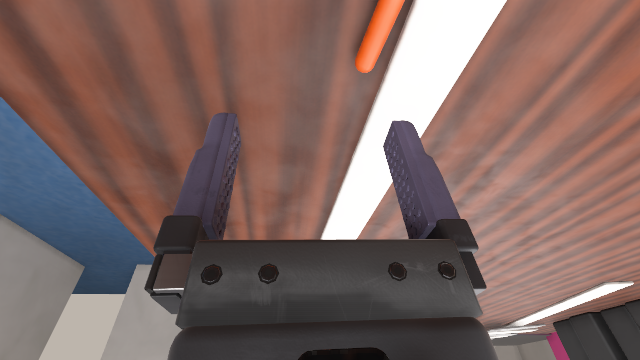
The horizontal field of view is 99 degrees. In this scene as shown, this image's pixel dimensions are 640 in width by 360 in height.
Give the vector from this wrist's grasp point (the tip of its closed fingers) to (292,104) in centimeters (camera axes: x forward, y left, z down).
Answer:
(8.2, 1.9, -3.5)

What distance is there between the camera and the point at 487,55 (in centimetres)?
18.3

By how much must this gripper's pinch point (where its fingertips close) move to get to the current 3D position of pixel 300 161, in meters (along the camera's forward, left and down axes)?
(0.134, 0.016, 0.005)

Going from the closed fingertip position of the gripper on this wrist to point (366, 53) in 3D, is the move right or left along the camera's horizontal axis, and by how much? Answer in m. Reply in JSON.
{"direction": "right", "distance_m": 0.030}

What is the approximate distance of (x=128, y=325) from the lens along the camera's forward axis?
86.89 inches

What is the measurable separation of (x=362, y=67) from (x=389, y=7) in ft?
0.118

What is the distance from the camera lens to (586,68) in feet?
0.630

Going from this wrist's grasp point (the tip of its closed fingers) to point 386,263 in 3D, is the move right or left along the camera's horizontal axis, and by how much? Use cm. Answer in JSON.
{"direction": "right", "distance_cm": 1.9}

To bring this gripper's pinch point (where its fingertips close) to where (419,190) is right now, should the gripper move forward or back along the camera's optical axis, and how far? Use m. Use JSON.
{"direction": "back", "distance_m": 0.029}

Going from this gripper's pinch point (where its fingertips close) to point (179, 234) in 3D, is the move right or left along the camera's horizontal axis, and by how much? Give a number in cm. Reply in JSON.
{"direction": "left", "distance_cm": 3.7}

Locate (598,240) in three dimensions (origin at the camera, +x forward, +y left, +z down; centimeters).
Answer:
(42.8, -43.4, 9.4)

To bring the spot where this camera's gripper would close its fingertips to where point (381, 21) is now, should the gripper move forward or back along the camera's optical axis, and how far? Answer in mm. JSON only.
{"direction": "forward", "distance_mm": 24}

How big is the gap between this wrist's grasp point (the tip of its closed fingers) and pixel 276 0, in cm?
8.4

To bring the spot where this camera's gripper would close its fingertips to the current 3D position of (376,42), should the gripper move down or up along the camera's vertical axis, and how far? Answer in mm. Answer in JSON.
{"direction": "up", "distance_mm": 57}

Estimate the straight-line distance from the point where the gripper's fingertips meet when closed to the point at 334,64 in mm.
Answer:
80

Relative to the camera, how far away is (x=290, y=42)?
0.173 m

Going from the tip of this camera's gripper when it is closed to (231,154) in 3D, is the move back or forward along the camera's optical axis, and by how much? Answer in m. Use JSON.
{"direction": "back", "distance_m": 0.019}

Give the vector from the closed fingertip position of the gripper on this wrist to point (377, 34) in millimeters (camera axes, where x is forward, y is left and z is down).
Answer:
(29, -35, -60)
